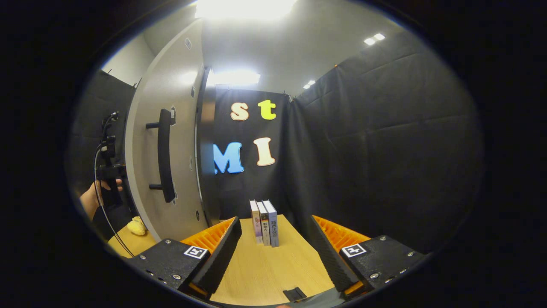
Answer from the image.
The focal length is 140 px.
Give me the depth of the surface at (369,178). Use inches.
Roughly 23 inches.

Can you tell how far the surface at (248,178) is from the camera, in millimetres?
The surface at (248,178) sits about 1147 millimetres away.

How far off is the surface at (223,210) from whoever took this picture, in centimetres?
That's 102 centimetres.

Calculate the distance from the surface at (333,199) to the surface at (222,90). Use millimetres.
approx 1533 millimetres

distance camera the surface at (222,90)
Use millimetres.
Roughly 1225 millimetres.

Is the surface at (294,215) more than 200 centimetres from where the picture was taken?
No.

